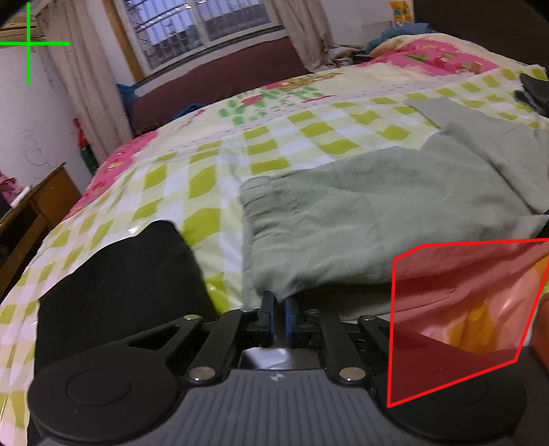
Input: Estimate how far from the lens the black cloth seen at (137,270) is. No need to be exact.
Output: Somewhere near 20 centimeters.
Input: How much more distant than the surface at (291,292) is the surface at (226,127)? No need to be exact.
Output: Something like 49 centimeters.
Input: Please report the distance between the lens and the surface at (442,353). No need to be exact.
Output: 6 centimeters, roughly.
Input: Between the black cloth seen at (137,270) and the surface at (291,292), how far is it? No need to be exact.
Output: Straight line: 14 centimeters.
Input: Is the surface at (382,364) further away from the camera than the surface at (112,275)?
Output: Nope
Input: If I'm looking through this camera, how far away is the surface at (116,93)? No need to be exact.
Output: 168 centimeters or so.
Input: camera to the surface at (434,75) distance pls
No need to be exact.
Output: 61 centimeters from the camera.
